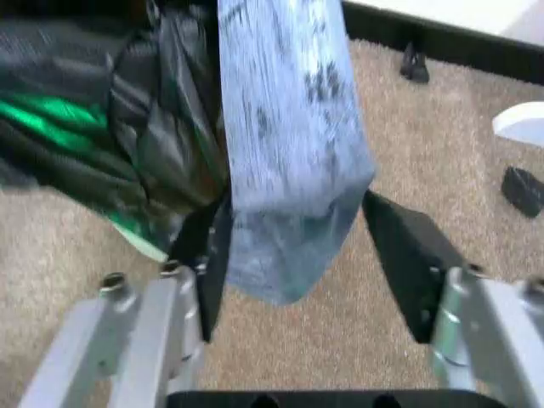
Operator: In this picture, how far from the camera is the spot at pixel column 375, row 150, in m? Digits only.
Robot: 0.435
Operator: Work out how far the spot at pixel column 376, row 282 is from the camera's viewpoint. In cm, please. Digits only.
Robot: 36.5
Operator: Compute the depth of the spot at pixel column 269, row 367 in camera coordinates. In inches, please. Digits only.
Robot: 12.7
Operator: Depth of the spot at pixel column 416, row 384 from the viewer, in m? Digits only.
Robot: 0.321
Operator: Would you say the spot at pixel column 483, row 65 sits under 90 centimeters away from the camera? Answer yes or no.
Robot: yes
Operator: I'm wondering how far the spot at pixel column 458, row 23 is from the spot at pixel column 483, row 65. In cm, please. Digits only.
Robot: 8.9
